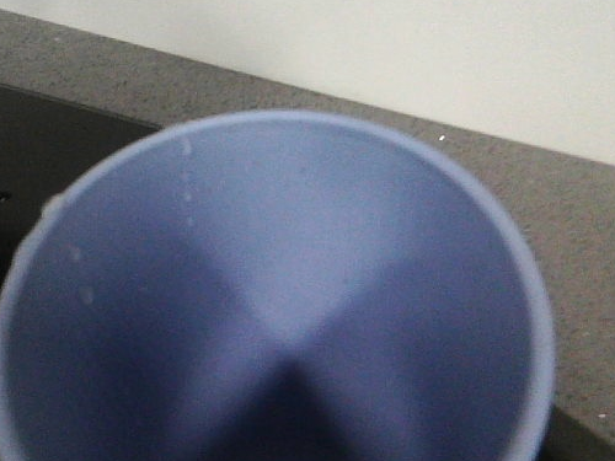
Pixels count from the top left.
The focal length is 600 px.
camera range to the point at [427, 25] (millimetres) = 407
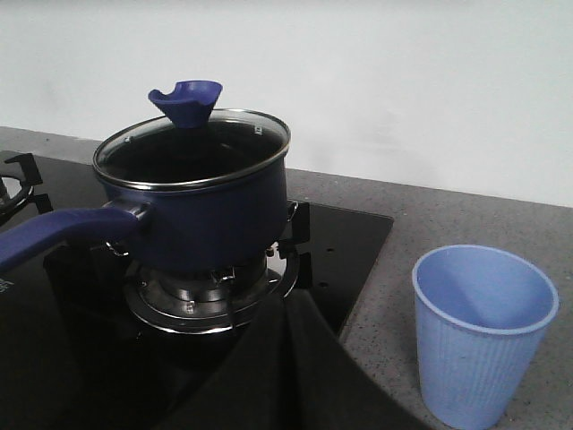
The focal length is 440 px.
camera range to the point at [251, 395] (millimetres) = 69
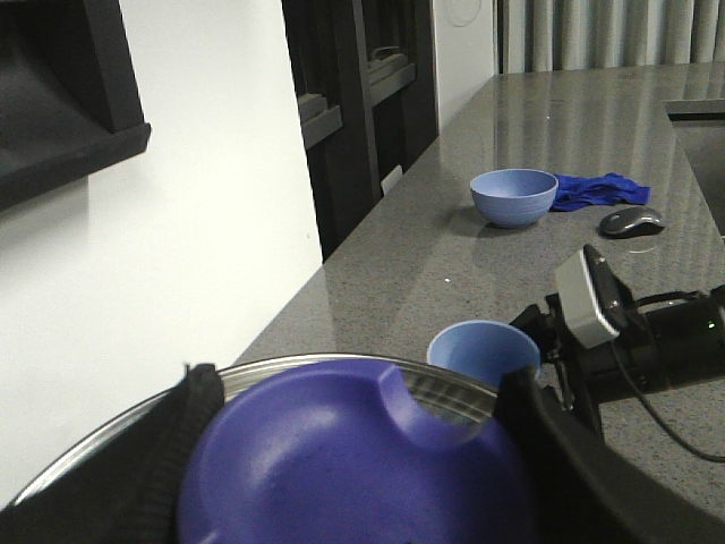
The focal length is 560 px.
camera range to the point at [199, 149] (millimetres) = 593
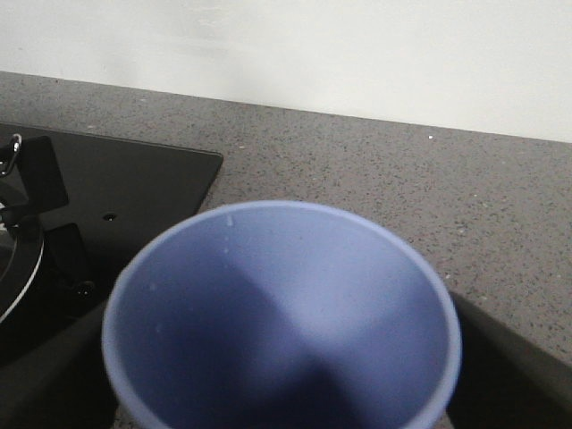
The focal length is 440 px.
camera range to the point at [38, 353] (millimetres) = 83
